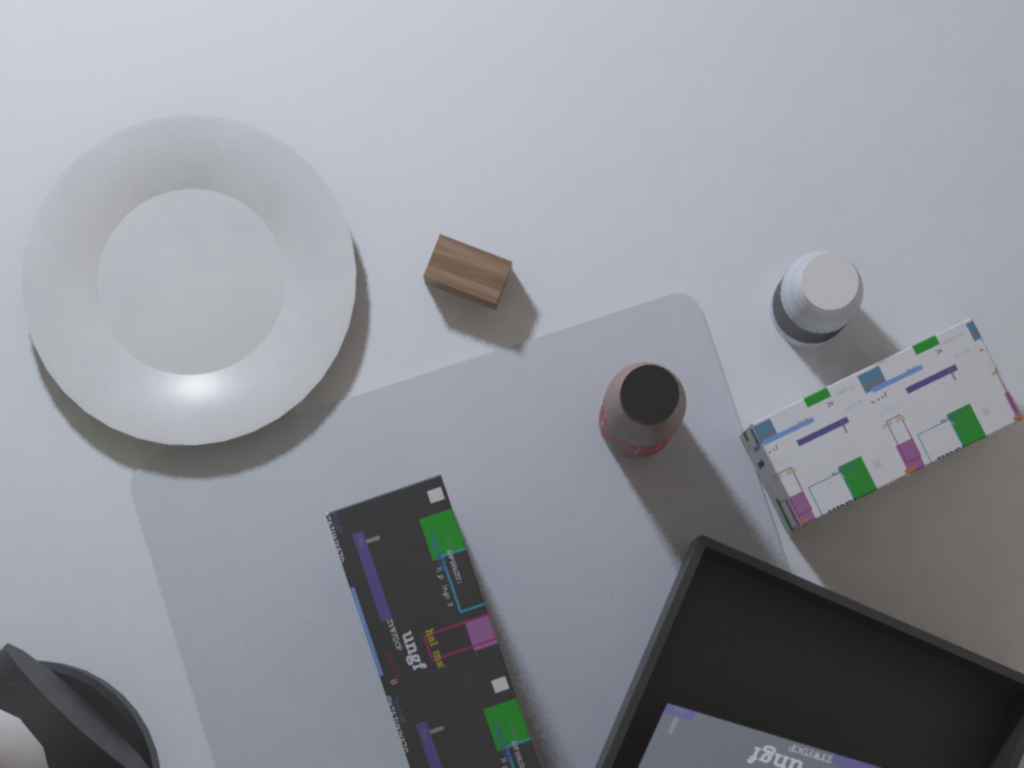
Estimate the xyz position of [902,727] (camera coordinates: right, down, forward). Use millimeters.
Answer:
(216, 190, 1417)

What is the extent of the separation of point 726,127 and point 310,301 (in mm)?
256

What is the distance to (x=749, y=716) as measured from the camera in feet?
4.651

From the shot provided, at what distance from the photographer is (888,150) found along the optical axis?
4.787ft

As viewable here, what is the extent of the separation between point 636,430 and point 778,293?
13.2cm

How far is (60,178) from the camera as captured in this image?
1.440 meters

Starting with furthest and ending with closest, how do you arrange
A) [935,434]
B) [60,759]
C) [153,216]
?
[153,216] > [935,434] > [60,759]

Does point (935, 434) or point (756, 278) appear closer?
point (935, 434)

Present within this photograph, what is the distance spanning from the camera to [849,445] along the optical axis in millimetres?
1361

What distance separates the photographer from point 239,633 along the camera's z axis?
1.426 metres

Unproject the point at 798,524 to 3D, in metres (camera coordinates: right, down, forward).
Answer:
(0.153, 0.075, 1.369)

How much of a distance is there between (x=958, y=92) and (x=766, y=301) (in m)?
0.164

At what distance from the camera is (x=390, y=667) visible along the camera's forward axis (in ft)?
3.948

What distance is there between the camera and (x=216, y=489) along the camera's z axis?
1.435 metres

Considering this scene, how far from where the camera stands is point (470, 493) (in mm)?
1435

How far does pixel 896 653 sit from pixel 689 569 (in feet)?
0.479

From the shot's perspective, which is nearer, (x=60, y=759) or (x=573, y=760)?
(x=60, y=759)
